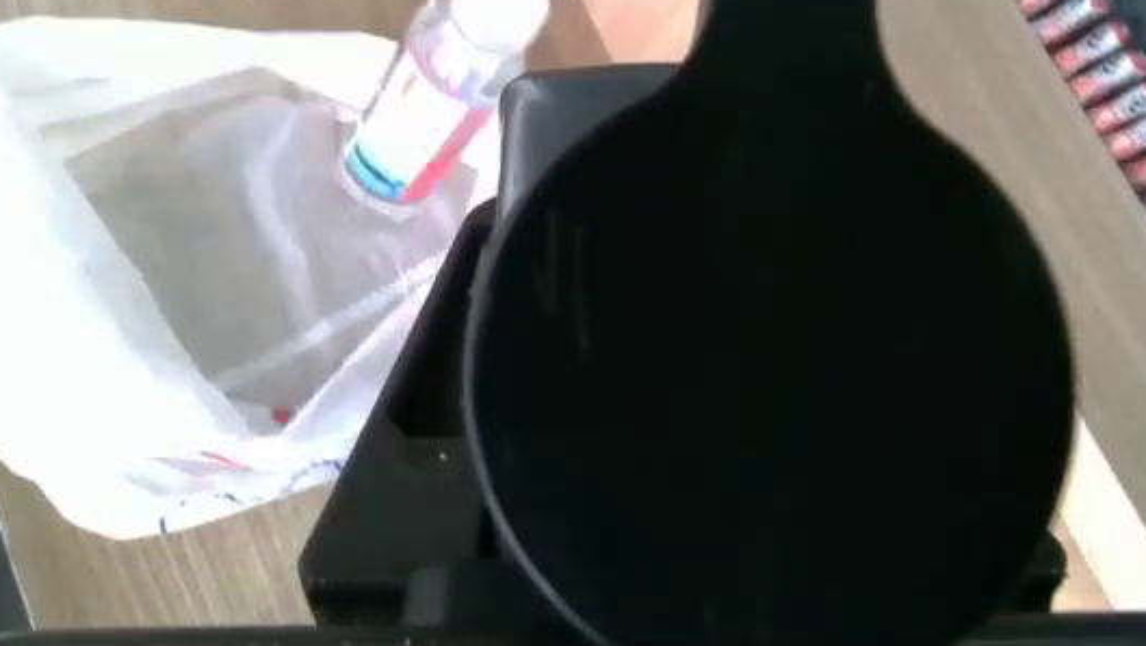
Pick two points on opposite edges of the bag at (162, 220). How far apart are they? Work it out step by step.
True span ≈ 24.0 cm
Edges: (22, 476), (264, 35)
Span in the image = √((264 − 22)² + (476 − 35)²) = 503 px
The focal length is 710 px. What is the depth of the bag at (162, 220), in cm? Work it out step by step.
Depth = focal length × true span ÷ span in the image = 710 × 24.0 ÷ 503 = 33.9 cm
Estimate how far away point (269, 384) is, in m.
0.345
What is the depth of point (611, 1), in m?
0.521
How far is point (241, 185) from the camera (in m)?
0.385
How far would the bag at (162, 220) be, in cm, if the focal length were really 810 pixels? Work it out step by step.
Depth = focal length × true span ÷ span in the image = 810 × 24.0 ÷ 503 = 38.6 cm
